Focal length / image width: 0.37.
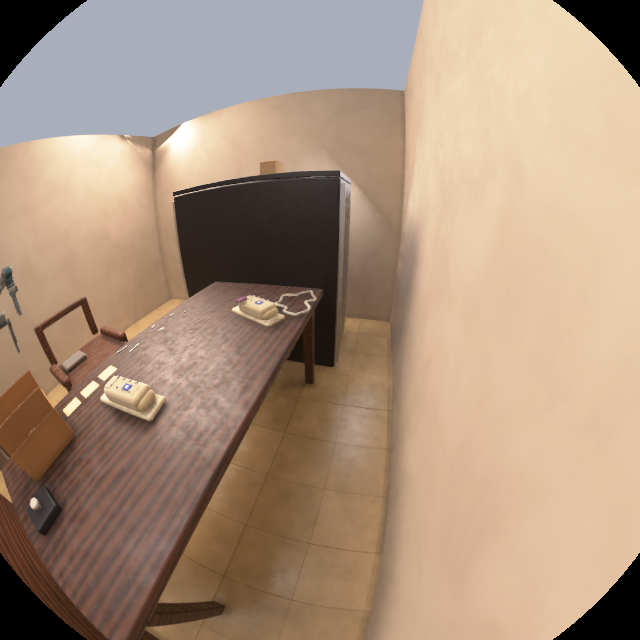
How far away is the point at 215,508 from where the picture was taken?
2.976 ft

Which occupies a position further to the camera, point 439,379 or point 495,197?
point 439,379

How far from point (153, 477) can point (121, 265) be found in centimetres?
304.7

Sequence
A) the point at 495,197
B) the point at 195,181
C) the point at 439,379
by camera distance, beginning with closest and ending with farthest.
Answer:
the point at 495,197 → the point at 439,379 → the point at 195,181

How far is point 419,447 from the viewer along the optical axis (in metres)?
0.76

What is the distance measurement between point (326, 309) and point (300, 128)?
6.260 ft

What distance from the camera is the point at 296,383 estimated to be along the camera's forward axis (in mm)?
1832

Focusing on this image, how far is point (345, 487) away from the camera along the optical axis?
1.08 m

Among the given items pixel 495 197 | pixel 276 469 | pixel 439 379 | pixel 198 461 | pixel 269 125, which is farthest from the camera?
pixel 269 125

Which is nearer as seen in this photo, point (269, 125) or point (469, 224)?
point (469, 224)

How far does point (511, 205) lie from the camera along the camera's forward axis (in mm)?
319

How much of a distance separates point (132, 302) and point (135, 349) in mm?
2393

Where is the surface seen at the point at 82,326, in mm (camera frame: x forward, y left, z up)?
(1787, 2757, -75)

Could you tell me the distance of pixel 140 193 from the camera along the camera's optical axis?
2282 millimetres

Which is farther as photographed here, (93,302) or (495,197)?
(93,302)

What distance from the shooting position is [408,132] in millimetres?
1530

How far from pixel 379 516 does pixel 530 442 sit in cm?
108.3

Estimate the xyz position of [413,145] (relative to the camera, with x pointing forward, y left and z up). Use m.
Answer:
(1.358, -0.701, 1.309)

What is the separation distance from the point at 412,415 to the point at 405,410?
177 millimetres

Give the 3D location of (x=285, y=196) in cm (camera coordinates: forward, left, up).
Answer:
(141.6, 22.7, 81.3)

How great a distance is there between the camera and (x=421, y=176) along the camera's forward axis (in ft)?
3.85

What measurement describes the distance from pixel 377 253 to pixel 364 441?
5.944ft

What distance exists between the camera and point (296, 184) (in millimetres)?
1364
